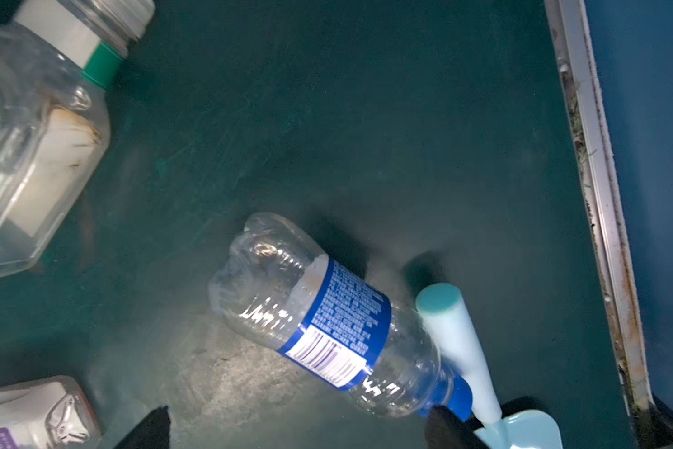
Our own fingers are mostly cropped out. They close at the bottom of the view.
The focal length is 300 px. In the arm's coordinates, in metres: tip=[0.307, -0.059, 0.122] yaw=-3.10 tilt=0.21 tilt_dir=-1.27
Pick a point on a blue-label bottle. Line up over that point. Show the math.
Blue-label bottle: at (317, 323)
Where the gripper would land: (295, 335)
Error right in the picture ≈ 0.010 m
Error up in the picture ≈ 0.005 m
Picture right, in the arm's axes = (cos(yaw), sin(yaw)) = (cos(-3.10), sin(-3.10)) = (-0.999, -0.042)
Picture up, in the arm's axes = (-sin(yaw), cos(yaw)) = (0.042, -0.999)
Move = error right * picture right + error up * picture up = 0.010 * (-0.999, -0.042) + 0.005 * (0.042, -0.999) = (-0.010, -0.005) m
Target = tip + move = (0.307, -0.059) + (-0.010, -0.005) = (0.297, -0.064) m
Length of the move = sqrt((-0.010)^2 + (-0.005)^2) = 0.011 m
Already lined up (within 0.02 m)? 0.011 < 0.02, so yes
